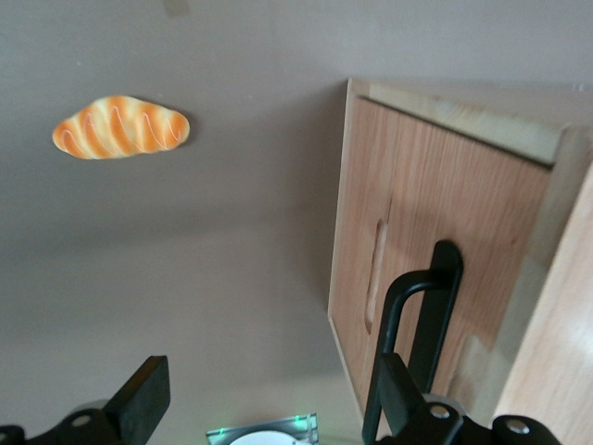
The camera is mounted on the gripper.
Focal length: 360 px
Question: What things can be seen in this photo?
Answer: A toy bread loaf, a wooden cabinet with a handle, gripper fingers, and part of a clear-edged item with a white round part

Question: How far off is point [346, 79] from whoever took this picture (inches)?
Answer: 16.1

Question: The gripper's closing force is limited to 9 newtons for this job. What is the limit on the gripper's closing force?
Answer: 9 newtons

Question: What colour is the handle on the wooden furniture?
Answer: Black

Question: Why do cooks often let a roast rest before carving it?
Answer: Resting helps the meat hold on to its juices when it is cut.

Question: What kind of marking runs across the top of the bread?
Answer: It has slanted stripes that alternate between darker and paler bands.

